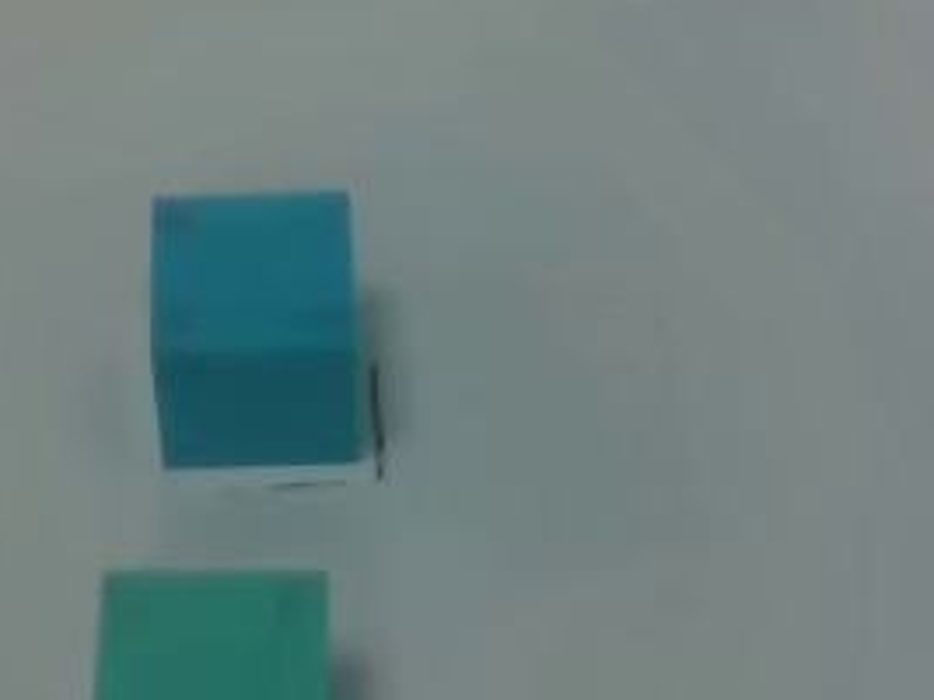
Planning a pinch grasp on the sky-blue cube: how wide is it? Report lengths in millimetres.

Roughly 40 mm

